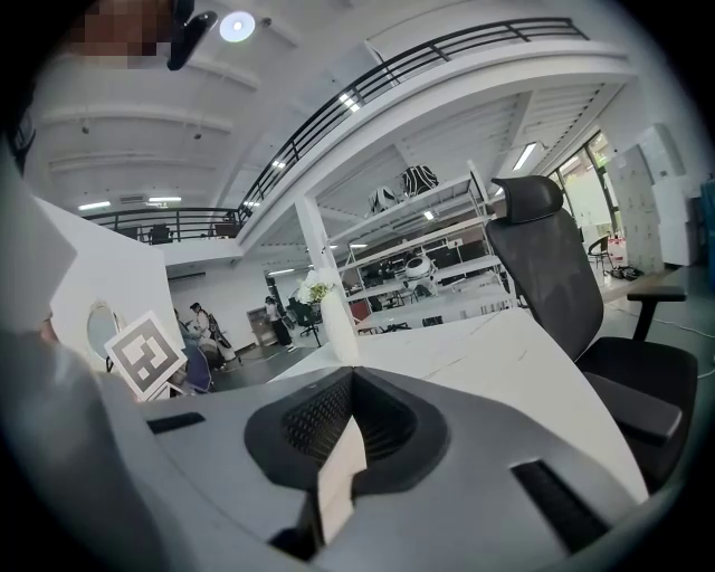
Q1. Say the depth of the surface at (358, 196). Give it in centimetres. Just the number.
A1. 318.0

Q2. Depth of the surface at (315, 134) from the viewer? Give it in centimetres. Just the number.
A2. 204.6

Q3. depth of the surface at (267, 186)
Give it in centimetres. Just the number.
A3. 290.2

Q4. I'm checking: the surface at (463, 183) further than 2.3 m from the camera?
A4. no

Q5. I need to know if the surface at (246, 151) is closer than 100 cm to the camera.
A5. no

